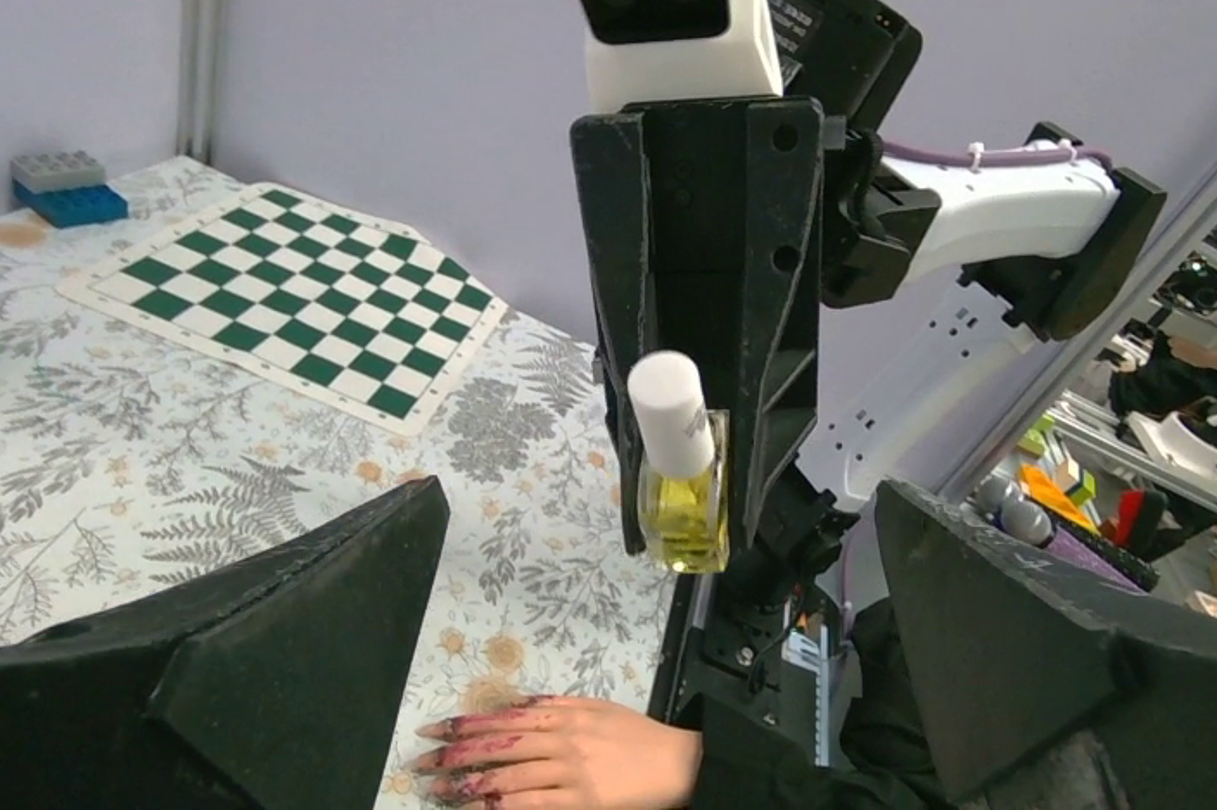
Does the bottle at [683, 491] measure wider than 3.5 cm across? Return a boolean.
False
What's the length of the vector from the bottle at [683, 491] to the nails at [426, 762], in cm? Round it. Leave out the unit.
37
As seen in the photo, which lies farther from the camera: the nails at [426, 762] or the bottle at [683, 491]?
nails
